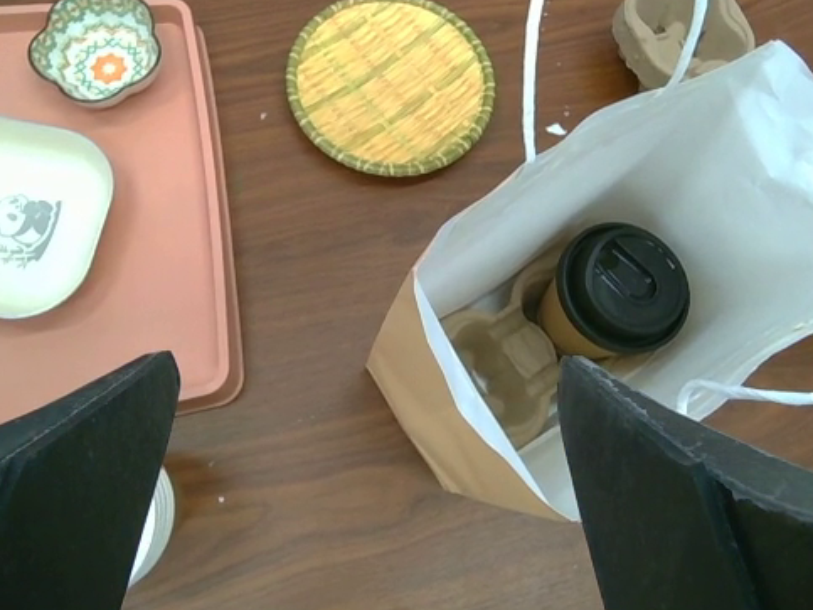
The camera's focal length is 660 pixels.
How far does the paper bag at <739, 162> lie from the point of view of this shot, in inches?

Around 14.0 in

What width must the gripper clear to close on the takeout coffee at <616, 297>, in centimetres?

Around 9.0 cm

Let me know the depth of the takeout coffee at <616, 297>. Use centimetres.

Around 41.1 cm

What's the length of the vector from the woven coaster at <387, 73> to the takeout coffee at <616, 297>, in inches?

Around 11.5 in

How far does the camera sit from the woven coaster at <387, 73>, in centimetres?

Around 57.8 cm

